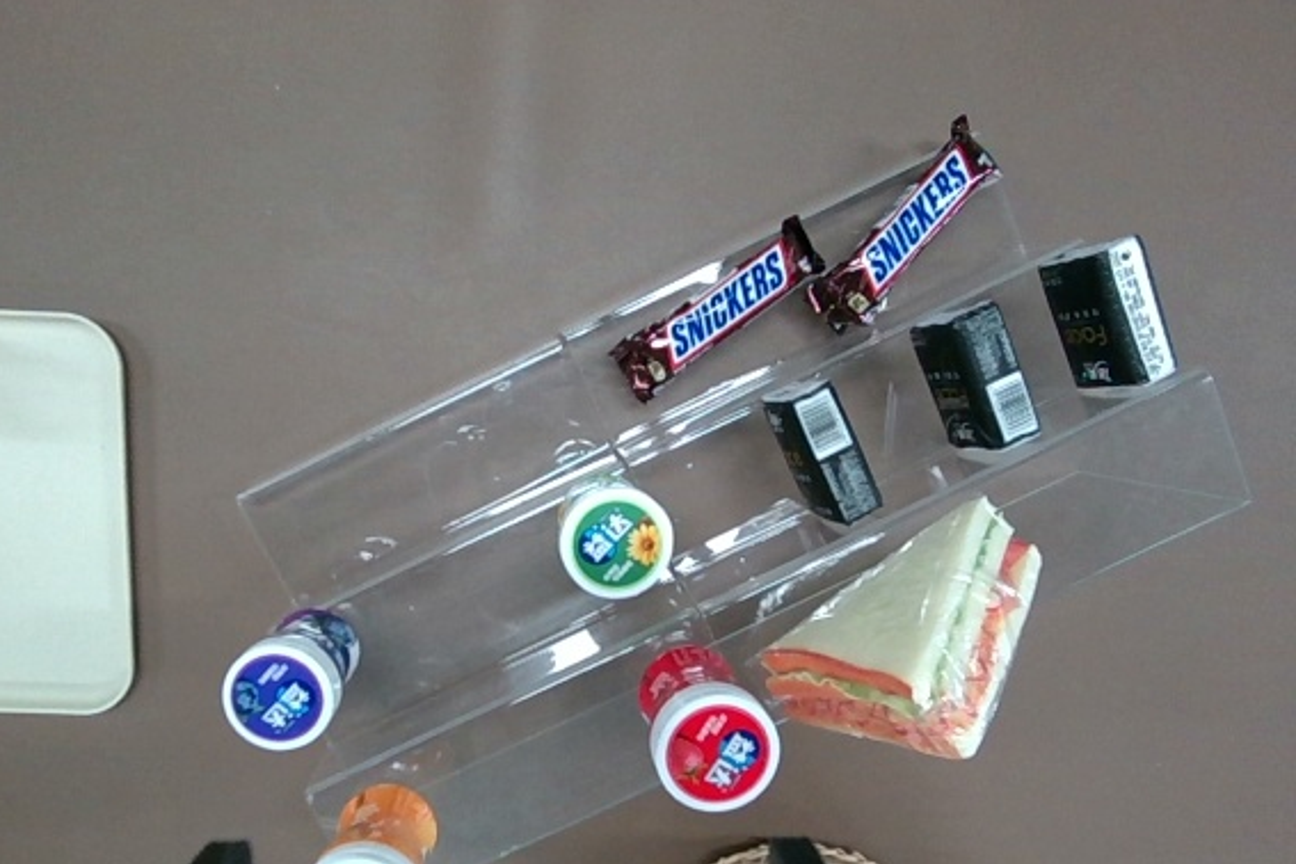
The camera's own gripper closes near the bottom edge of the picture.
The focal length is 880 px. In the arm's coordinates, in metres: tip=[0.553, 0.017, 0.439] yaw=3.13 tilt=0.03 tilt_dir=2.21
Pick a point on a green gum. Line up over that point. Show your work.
Green gum: at (616, 538)
Where the gripper would land: (552, 525)
Offset right in the image ~ 0.034 m
Offset up in the image ~ 0.015 m
Image right, in the arm's axes = (cos(yaw), sin(yaw)) = (cos(3.13), sin(3.13)) = (-1.000, 0.012)
Image up, in the arm's axes = (-sin(yaw), cos(yaw)) = (-0.012, -1.000)
Move = offset right * image right + offset up * image up = 0.034 * (-1.000, 0.012) + 0.015 * (-0.012, -1.000) = (-0.034, -0.015) m
Goal = tip + move = (0.553, 0.017) + (-0.034, -0.015) = (0.519, 0.002) m
Length of the move = sqrt((-0.034)**2 + (-0.015)**2) = 0.037 m
Already lined up (within 0.02 m)? 0.037 >= 0.02, so no
